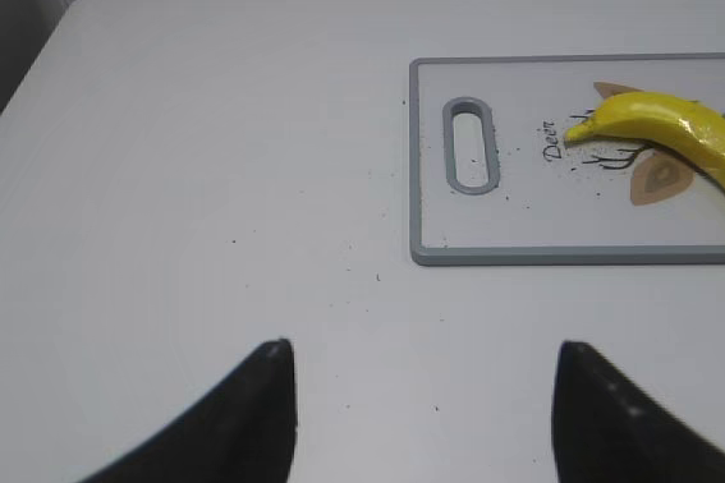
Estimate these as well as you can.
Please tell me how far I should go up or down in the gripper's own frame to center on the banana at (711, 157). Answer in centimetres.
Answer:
The gripper's vertical error to the banana at (711, 157), expressed in its own frame, is 4.2 cm down.
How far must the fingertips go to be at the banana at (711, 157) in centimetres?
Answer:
The separation between the fingertips and the banana at (711, 157) measures 39.8 cm.
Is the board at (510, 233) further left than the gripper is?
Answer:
no
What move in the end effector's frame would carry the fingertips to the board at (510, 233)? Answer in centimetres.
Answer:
In the tool frame, the offset from the fingertips to the board at (510, 233) is 6.4 cm right, 8.7 cm down and 30.2 cm forward.
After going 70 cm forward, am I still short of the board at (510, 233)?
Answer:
no
